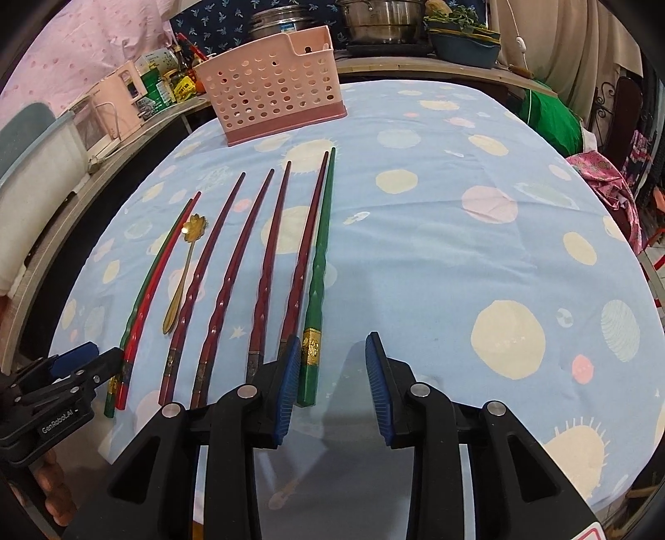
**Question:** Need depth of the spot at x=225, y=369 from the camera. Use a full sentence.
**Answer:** Measured from the camera, the spot at x=225, y=369 is 13.4 centimetres away.

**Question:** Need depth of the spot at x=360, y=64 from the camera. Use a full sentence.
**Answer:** Measured from the camera, the spot at x=360, y=64 is 48.3 centimetres away.

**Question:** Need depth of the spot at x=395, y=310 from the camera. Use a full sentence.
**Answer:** Measured from the camera, the spot at x=395, y=310 is 13.6 centimetres away.

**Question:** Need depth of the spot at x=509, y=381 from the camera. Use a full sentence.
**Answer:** Measured from the camera, the spot at x=509, y=381 is 10.0 centimetres away.

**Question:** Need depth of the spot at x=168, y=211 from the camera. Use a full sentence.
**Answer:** Measured from the camera, the spot at x=168, y=211 is 25.5 centimetres away.

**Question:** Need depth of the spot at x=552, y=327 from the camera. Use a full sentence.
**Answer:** Measured from the camera, the spot at x=552, y=327 is 10.8 centimetres away.

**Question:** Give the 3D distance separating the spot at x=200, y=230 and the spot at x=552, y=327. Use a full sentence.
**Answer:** The estimated distance from the spot at x=552, y=327 to the spot at x=200, y=230 is 27.8 centimetres.

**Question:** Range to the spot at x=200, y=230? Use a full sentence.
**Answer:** The spot at x=200, y=230 appears at a camera distance of 20.9 centimetres.

